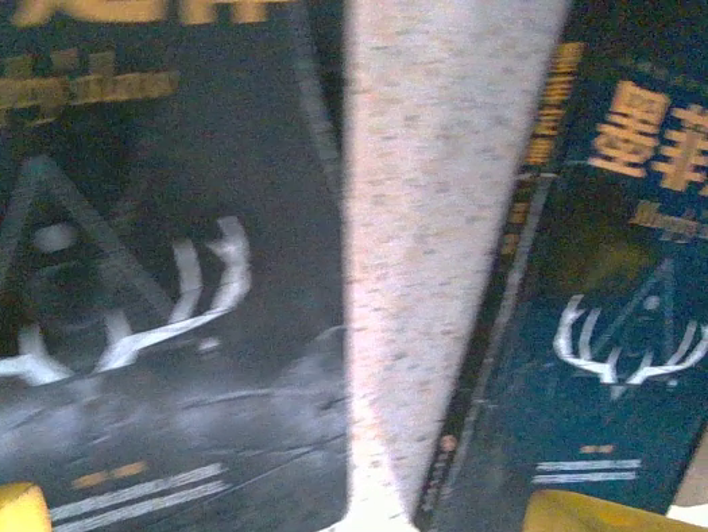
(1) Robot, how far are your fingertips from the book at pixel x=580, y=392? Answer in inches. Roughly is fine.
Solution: 6 inches
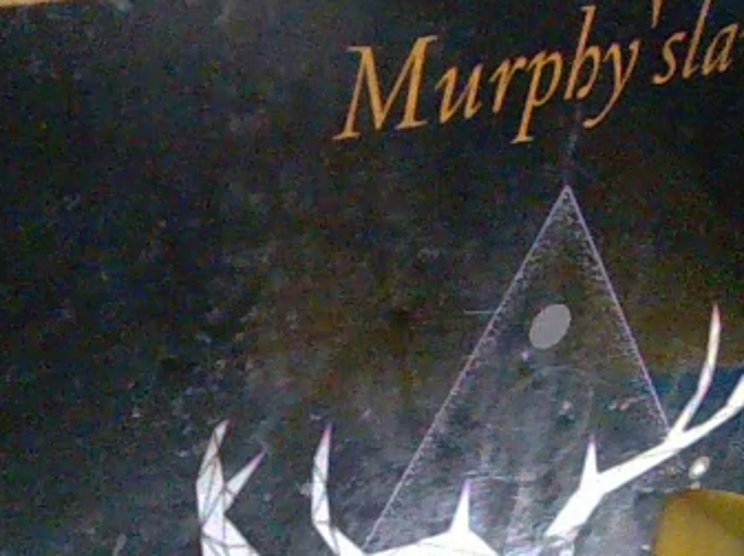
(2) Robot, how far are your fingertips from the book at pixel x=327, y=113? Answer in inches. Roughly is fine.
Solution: 2 inches
